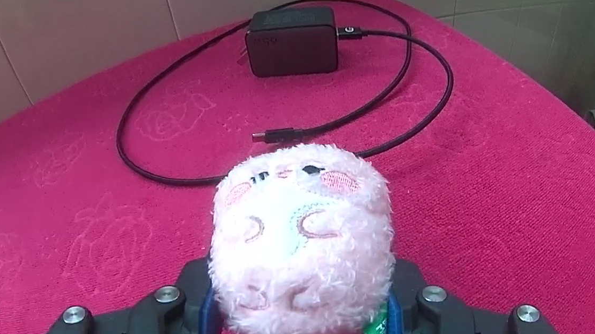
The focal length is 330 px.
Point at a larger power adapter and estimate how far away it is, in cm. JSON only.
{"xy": [293, 40], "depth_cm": 22.9}
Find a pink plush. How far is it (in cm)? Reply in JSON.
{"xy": [302, 260], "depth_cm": 7.8}
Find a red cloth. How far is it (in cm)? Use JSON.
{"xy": [515, 205], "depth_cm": 14.4}
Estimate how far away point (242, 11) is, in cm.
33.6
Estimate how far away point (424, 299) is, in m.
0.076
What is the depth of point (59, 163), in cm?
21.1
